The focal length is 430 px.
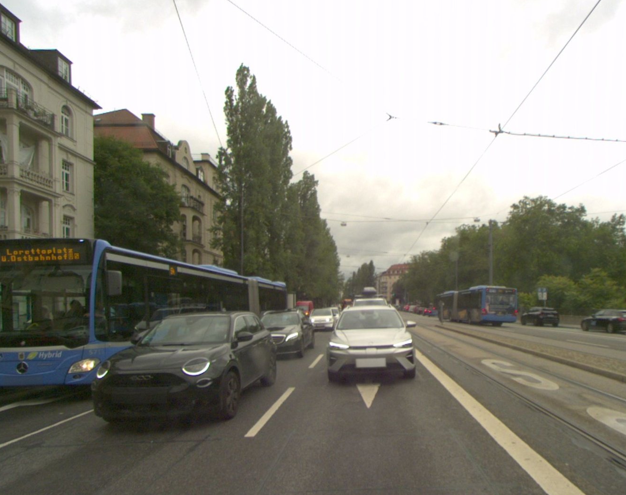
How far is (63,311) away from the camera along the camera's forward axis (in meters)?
9.85

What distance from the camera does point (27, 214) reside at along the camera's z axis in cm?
2907

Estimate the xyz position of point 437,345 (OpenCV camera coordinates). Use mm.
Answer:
(4758, 3668, 15363)

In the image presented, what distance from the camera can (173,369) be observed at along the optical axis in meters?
5.51

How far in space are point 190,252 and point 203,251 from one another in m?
3.33

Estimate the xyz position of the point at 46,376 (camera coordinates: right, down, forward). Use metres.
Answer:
(-4.48, 2.25, 7.66)

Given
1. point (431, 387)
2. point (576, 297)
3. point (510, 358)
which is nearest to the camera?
point (431, 387)

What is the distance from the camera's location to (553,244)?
60.6m

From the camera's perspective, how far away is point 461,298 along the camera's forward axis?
3544 centimetres

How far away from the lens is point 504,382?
7.83 meters

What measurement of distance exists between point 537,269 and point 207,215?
153ft

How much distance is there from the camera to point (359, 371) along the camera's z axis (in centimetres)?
763

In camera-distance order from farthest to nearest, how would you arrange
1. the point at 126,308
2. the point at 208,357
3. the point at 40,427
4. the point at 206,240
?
the point at 206,240
the point at 126,308
the point at 40,427
the point at 208,357

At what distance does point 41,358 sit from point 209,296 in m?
7.81

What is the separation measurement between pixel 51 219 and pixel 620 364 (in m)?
30.8

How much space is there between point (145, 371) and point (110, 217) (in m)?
32.8

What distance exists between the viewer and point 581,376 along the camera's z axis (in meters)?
8.38

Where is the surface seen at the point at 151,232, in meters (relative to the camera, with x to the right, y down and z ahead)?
(-12.48, -0.88, 36.45)

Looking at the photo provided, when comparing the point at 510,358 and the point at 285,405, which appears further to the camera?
the point at 510,358

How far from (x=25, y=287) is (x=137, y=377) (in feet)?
13.9

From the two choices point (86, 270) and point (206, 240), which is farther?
point (206, 240)

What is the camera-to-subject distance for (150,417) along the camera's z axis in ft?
17.4

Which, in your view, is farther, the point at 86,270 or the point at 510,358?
the point at 510,358
